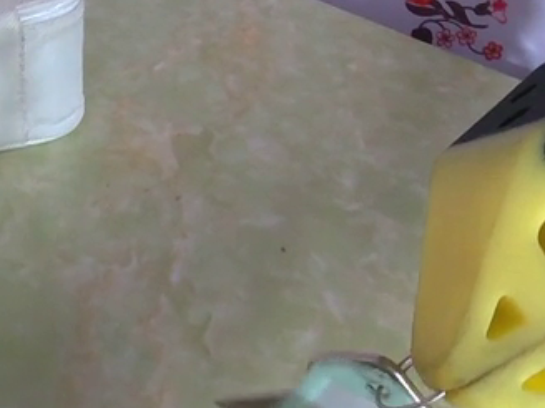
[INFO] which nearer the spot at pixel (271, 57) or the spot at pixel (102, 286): the spot at pixel (102, 286)
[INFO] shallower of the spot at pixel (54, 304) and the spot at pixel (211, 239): the spot at pixel (54, 304)
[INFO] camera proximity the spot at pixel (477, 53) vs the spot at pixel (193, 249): the spot at pixel (193, 249)
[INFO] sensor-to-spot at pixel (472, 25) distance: 0.677 m
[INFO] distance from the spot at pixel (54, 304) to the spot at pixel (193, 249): 0.083 m
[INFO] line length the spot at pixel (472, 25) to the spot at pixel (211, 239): 0.430 m
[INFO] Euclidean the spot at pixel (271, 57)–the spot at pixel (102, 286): 0.283 m
